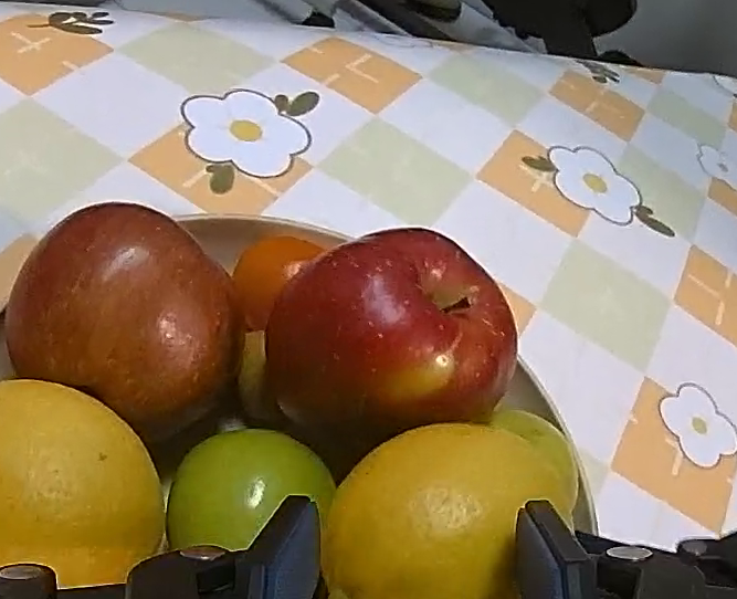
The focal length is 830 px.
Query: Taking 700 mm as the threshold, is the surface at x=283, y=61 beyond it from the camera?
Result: Nope.
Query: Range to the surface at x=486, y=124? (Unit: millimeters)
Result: 410
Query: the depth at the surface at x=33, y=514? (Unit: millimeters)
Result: 166
